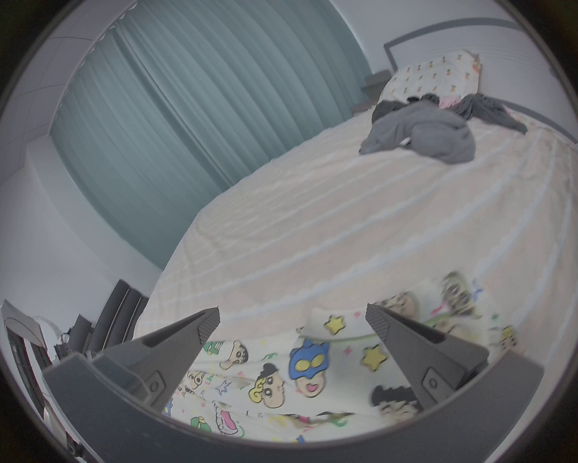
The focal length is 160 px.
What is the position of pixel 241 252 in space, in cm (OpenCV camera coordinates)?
(-12.4, 5.2, 39.7)

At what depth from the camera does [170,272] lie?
2.026ft

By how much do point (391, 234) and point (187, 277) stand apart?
585 millimetres

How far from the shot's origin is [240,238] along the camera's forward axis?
0.456m

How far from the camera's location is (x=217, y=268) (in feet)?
1.318

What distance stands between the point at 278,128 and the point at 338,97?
0.648 m

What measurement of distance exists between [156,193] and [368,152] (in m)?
1.825

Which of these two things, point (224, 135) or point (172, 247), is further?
point (172, 247)

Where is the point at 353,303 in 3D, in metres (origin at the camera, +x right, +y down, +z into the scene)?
(0.079, 0.086, 0.172)

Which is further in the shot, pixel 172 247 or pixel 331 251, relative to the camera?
pixel 172 247

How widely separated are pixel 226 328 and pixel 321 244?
229 mm

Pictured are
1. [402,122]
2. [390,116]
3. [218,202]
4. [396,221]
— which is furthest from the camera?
[218,202]

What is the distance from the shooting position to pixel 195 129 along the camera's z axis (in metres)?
1.050

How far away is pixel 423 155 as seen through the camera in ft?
0.906

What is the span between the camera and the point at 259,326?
0.215 meters

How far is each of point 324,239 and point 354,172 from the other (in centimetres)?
22.3

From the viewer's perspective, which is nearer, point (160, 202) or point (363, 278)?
point (363, 278)

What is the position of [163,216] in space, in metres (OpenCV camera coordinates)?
(-1.372, -0.175, 1.427)

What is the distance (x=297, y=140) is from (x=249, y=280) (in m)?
1.324

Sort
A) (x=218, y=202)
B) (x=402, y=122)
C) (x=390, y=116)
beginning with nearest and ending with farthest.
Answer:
1. (x=402, y=122)
2. (x=390, y=116)
3. (x=218, y=202)

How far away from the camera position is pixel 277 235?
36.1 centimetres

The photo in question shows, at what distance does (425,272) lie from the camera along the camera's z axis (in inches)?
5.70

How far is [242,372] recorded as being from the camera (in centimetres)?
16.5
